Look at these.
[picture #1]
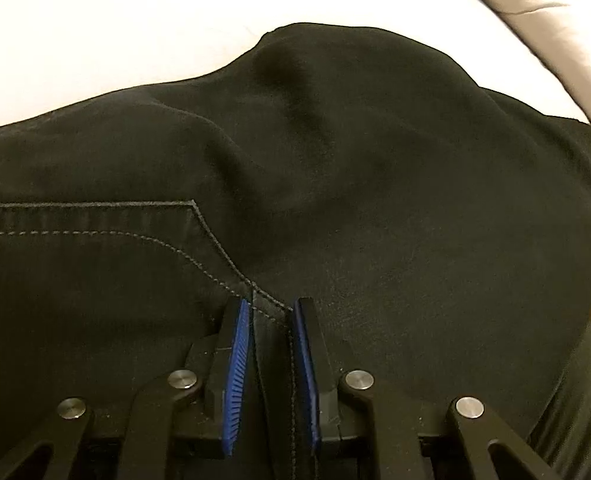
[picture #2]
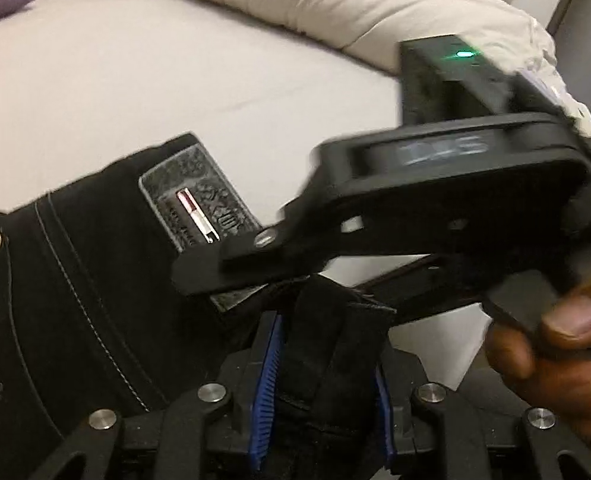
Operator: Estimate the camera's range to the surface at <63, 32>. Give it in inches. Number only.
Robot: 19.3
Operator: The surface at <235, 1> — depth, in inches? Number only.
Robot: 25.1
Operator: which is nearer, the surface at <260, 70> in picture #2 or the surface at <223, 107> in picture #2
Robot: surface at <223, 107> in picture #2
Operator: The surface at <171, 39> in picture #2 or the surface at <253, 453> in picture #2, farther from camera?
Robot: surface at <171, 39> in picture #2
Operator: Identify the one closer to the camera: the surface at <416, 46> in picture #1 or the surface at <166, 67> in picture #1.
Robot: surface at <166, 67> in picture #1
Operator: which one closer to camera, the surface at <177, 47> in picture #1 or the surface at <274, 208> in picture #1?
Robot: surface at <274, 208> in picture #1
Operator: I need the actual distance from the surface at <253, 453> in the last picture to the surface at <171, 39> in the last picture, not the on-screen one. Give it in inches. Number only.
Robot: 24.7
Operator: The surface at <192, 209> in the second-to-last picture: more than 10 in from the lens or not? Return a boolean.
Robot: false
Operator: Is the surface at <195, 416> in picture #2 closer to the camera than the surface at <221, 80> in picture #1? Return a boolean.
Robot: true
